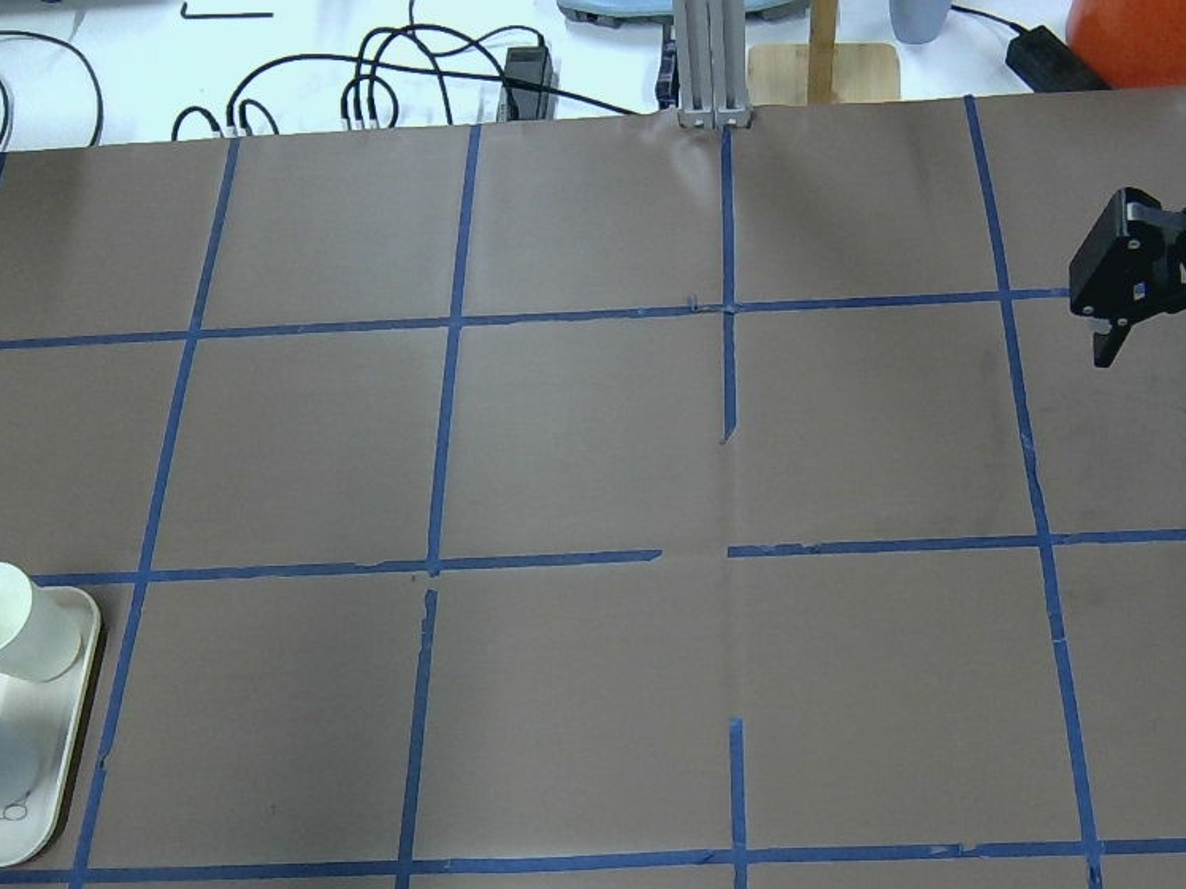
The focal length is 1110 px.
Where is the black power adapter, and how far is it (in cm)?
(1044, 61), 115.6 cm
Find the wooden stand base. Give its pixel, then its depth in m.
(820, 68), 1.139 m
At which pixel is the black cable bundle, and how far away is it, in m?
(519, 67), 1.212 m
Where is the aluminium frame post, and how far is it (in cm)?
(712, 35), 97.1 cm
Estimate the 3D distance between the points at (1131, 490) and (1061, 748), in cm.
22.7
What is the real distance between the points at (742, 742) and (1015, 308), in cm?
45.1
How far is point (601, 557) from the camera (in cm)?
89.0
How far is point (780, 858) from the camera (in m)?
0.782
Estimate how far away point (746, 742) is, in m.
0.819
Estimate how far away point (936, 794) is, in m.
0.796
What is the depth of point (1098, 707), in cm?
81.6
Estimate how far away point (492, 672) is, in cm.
85.3
